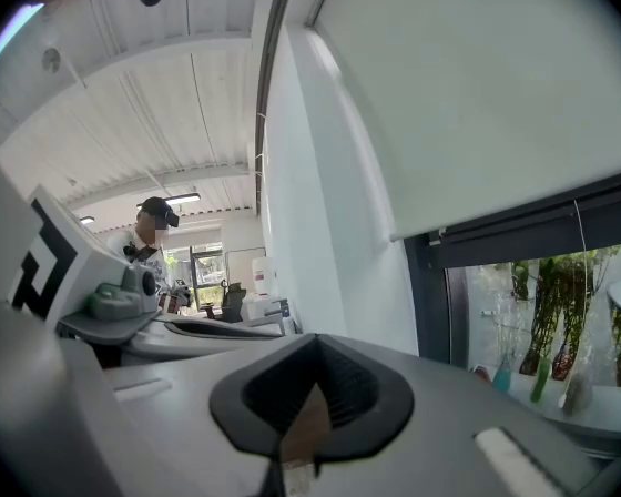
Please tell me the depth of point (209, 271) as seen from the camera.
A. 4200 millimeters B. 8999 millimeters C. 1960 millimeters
A
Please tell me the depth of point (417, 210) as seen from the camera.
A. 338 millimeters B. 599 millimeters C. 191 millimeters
A
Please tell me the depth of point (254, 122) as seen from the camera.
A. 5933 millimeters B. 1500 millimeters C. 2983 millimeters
B
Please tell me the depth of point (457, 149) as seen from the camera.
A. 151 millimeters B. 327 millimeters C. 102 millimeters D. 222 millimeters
D
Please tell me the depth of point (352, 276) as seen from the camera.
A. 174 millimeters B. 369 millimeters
B
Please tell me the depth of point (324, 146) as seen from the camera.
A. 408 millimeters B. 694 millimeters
A
